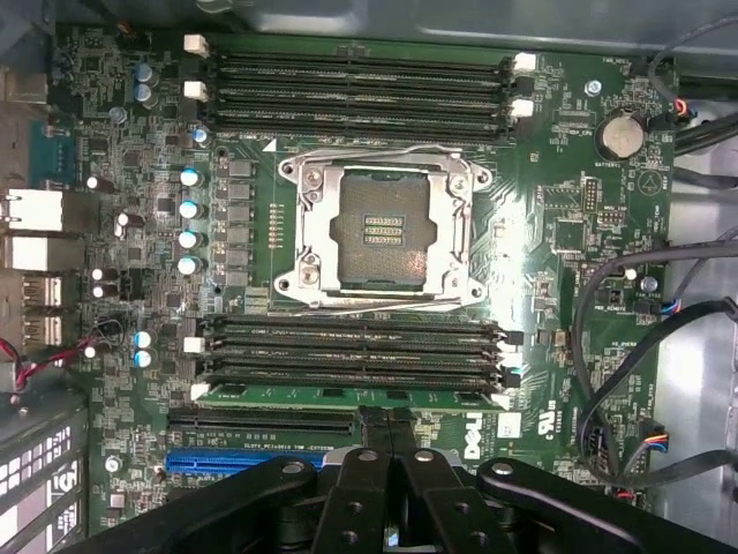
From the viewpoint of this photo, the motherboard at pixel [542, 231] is 22.5 centimeters away.
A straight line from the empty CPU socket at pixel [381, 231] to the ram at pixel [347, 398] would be 8.0 centimeters long.
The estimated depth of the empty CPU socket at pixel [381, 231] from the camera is 22.0 centimeters.
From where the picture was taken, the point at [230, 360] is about 22.1 centimeters away.
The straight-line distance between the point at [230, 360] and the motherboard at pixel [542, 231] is 16.7 centimeters.
